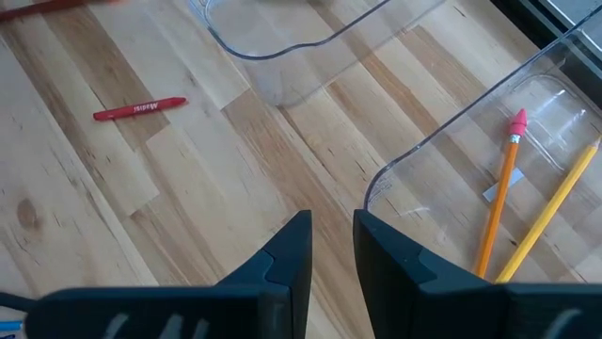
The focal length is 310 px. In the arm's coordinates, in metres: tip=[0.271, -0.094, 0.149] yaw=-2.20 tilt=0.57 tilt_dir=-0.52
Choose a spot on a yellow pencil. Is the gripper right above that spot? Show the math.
Yellow pencil: at (588, 154)
Where the gripper would land: (332, 230)
Offset right in the image ≈ 0.228 m
Offset up in the image ≈ 0.064 m
Image right, in the arm's axes = (cos(yaw), sin(yaw)) = (cos(-2.20), sin(-2.20)) = (-0.589, -0.808)
Image up, in the arm's axes = (-sin(yaw), cos(yaw)) = (0.808, -0.589)
Move = offset right * image right + offset up * image up = 0.228 * (-0.589, -0.808) + 0.064 * (0.808, -0.589) = (-0.083, -0.222) m
Target = tip + move = (0.271, -0.094) + (-0.083, -0.222) = (0.188, -0.316) m
Length of the move = sqrt((-0.083)^2 + (-0.222)^2) = 0.237 m
Lined up (within 0.02 m)? 0.237 >= 0.02, so no
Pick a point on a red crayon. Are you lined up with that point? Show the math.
Red crayon: at (164, 104)
Where the gripper would land: (332, 230)
Offset right in the image ≈ -0.158 m
Offset up in the image ≈ 0.119 m
Image right, in the arm's axes = (cos(yaw), sin(yaw)) = (cos(-2.20), sin(-2.20)) = (-0.589, -0.808)
Image up, in the arm's axes = (-sin(yaw), cos(yaw)) = (0.808, -0.589)
Move = offset right * image right + offset up * image up = -0.158 * (-0.589, -0.808) + 0.119 * (0.808, -0.589) = (0.189, 0.058) m
Target = tip + move = (0.271, -0.094) + (0.189, 0.058) = (0.460, -0.036) m
Length of the move = sqrt(0.189^2 + 0.058^2) = 0.198 m
Lined up (within 0.02 m)? 0.198 >= 0.02, so no
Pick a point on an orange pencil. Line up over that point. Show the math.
Orange pencil: at (519, 122)
Where the gripper would land: (332, 230)
Offset right in the image ≈ 0.166 m
Offset up in the image ≈ 0.091 m
Image right, in the arm's axes = (cos(yaw), sin(yaw)) = (cos(-2.20), sin(-2.20)) = (-0.589, -0.808)
Image up, in the arm's axes = (-sin(yaw), cos(yaw)) = (0.808, -0.589)
Move = offset right * image right + offset up * image up = 0.166 * (-0.589, -0.808) + 0.091 * (0.808, -0.589) = (-0.024, -0.188) m
Target = tip + move = (0.271, -0.094) + (-0.024, -0.188) = (0.247, -0.282) m
Length of the move = sqrt((-0.024)^2 + (-0.188)^2) = 0.190 m
Lined up to begin with (within 0.02 m)? 0.190 >= 0.02, so no
